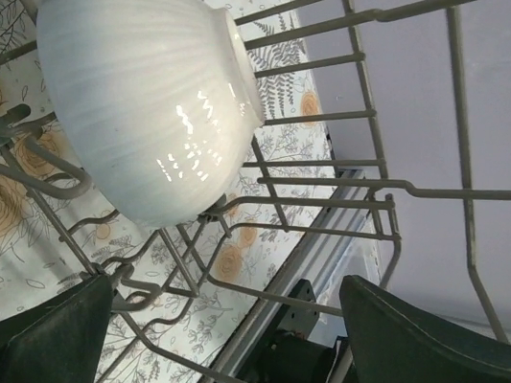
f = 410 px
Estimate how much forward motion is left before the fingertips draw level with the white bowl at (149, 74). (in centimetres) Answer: 6 centimetres
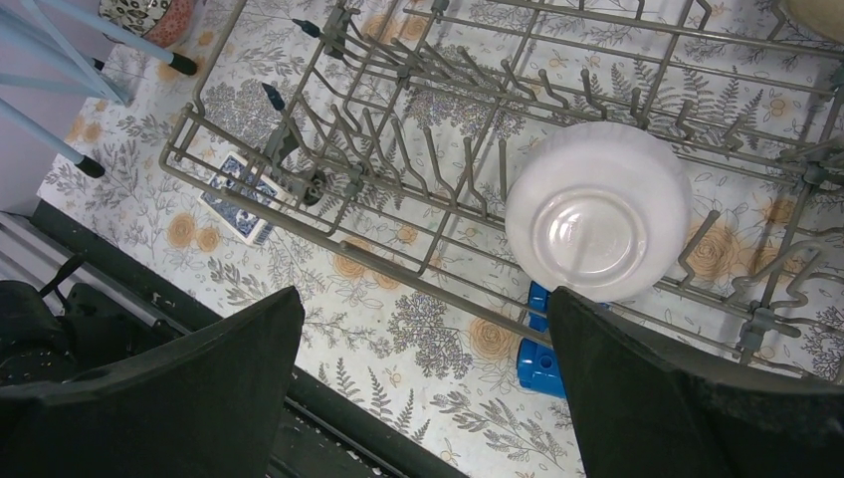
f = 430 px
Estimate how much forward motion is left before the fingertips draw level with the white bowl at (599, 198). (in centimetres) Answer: 8 centimetres
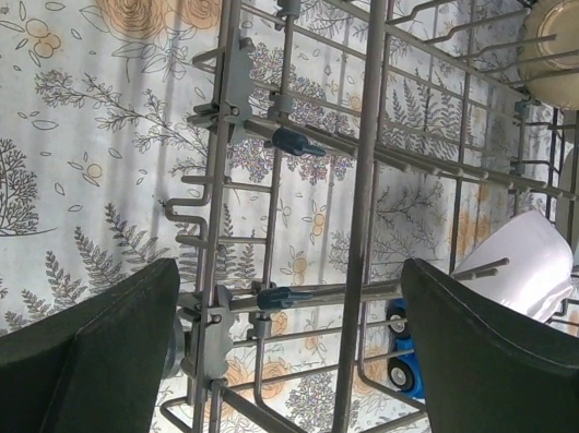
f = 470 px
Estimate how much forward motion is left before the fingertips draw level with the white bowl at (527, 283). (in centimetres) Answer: 8 centimetres
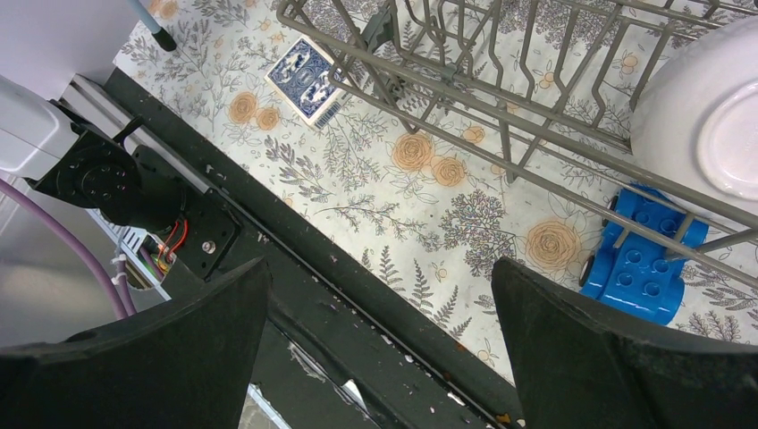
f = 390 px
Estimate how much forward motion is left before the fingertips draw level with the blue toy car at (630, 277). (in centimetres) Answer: 5 centimetres
